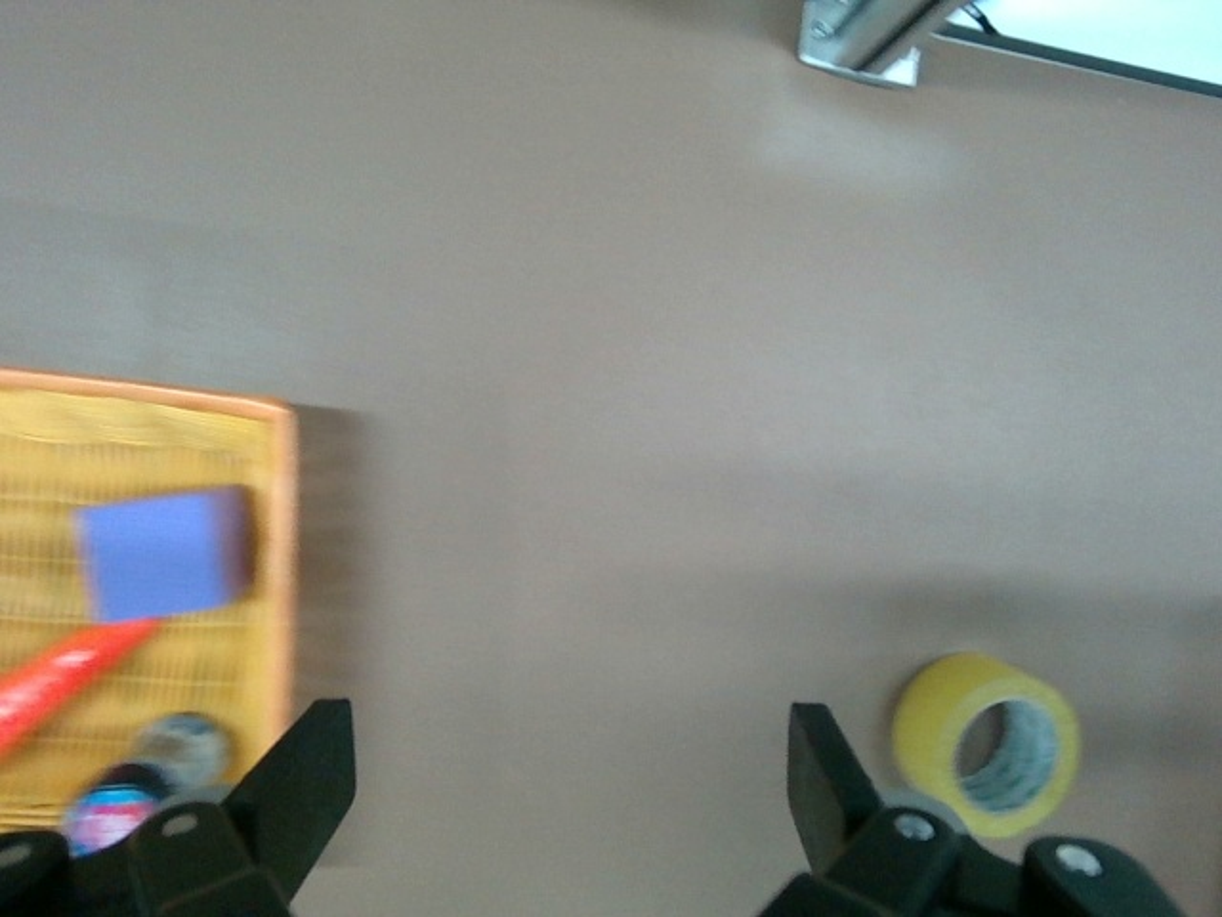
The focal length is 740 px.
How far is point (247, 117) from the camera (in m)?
0.43
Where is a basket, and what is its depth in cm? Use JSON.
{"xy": [83, 440], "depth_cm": 42.1}
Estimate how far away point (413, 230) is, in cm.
44.9
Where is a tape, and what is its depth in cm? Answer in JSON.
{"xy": [1028, 772], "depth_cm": 50.1}
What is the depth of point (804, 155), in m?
0.48
